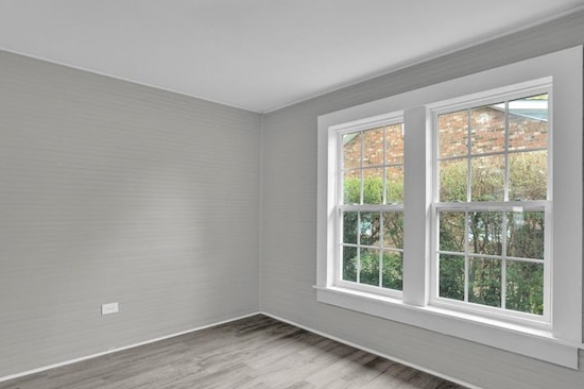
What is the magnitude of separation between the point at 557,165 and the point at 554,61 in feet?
2.23

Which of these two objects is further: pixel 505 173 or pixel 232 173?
pixel 232 173

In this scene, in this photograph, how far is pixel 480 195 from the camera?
274 centimetres

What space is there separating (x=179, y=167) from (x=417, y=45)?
256 cm

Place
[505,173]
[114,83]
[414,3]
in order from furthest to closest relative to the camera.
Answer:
[114,83], [505,173], [414,3]

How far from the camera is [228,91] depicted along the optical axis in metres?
3.75

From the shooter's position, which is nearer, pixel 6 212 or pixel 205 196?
pixel 6 212

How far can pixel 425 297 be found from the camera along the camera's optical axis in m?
2.91

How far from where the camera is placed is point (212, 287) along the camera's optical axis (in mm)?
3965

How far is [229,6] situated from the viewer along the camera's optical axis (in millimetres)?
2220

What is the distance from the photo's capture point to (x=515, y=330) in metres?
2.37

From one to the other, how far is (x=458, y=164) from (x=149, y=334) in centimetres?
332

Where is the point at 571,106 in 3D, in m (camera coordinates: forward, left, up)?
(2.22, -1.75, 0.55)

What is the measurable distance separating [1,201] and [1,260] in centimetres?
47

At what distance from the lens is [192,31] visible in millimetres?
2501

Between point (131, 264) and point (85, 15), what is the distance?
215 cm

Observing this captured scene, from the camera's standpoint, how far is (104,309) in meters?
3.15

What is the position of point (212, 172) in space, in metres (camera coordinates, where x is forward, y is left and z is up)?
(4.03, 0.93, 0.25)

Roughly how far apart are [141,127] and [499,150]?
10.5 feet

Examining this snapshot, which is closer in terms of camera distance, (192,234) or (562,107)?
(562,107)

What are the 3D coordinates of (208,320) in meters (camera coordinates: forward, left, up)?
(3.90, 0.96, -1.45)

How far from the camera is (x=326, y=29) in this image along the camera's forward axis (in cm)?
247

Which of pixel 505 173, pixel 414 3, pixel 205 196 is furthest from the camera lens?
pixel 205 196
